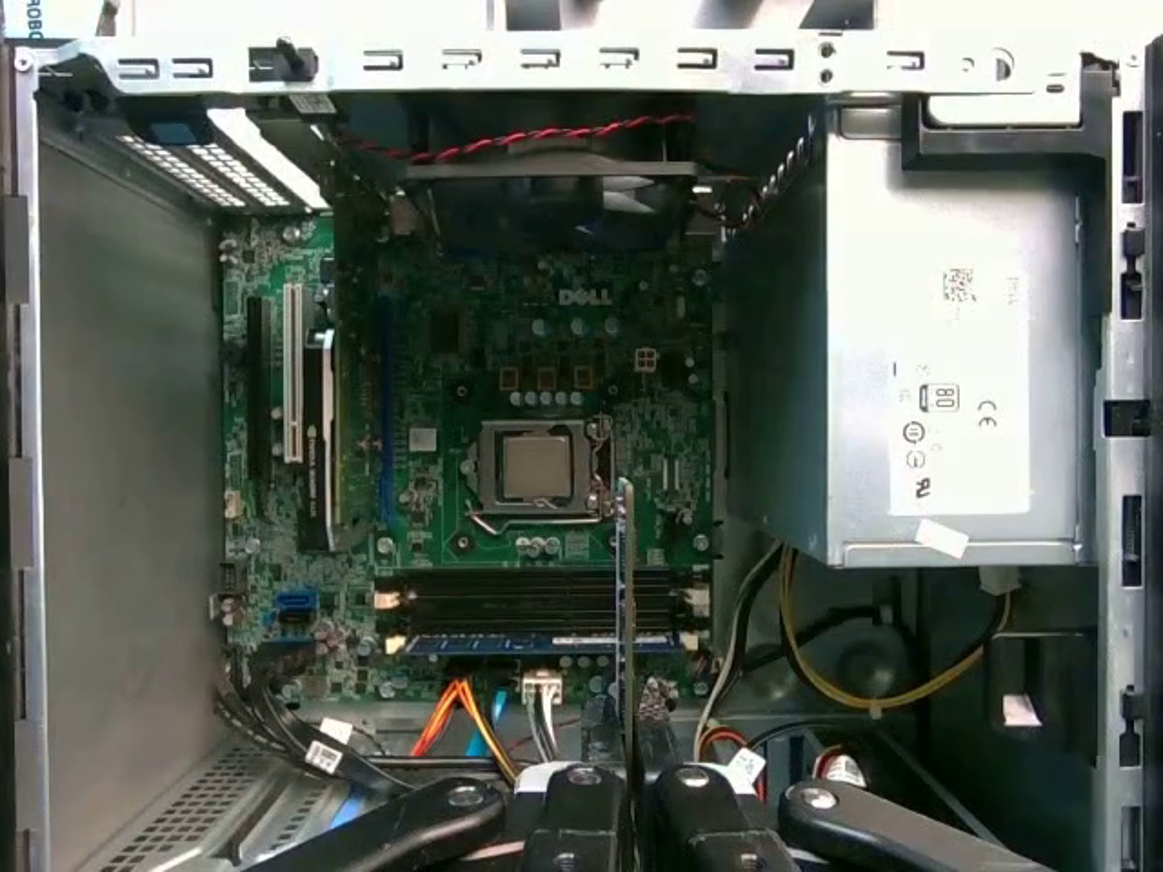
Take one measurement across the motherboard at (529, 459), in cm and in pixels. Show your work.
Physical size ≈ 24.2 cm
Endpoints: (225, 456), (712, 461)
Apparent size = √((712 − 225)² + (461 − 456)²) = 487 px
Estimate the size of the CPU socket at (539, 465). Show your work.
Physical size ≈ 7.3 cm
Endpoints: (464, 465), (613, 465)
Apparent size = 613 − 464 = 149 px
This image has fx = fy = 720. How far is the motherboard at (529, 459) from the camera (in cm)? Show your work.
Depth = focal length × physical size ÷ apparent size = 720 × 24.2 ÷ 487 = 35.8 cm
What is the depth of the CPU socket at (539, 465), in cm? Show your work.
Depth = focal length × physical size ÷ apparent size = 720 × 7.3 ÷ 149 = 35.3 cm
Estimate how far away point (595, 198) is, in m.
0.252
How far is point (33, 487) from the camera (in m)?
0.208
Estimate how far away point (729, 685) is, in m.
0.353
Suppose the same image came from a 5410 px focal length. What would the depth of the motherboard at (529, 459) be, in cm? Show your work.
Depth = focal length × physical size ÷ apparent size = 5410 × 24.2 ÷ 487 = 268.8 cm
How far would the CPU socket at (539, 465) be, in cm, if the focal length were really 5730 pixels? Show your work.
Depth = focal length × physical size ÷ apparent size = 5730 × 7.3 ÷ 149 = 280.7 cm
